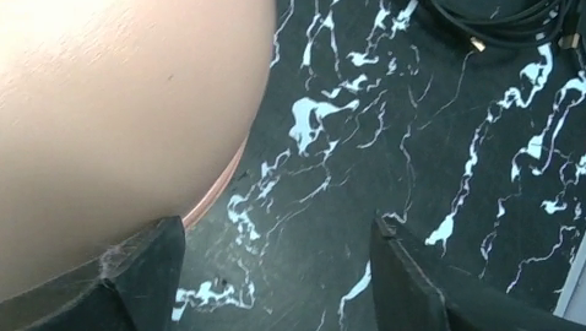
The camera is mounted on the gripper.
### between the spot at pixel column 543, row 189 and the spot at pixel column 278, row 259 which is further from camera
Options: the spot at pixel column 278, row 259 | the spot at pixel column 543, row 189
the spot at pixel column 543, row 189

### Taking 0.67 meters as the threshold, is the spot at pixel column 460, row 83 beyond it from the camera?
Options: No | Yes
No

### What distance is the spot at pixel column 466, row 171 from the camera at?
Options: 0.592 meters | 0.175 meters | 0.263 meters | 0.394 meters
0.394 meters

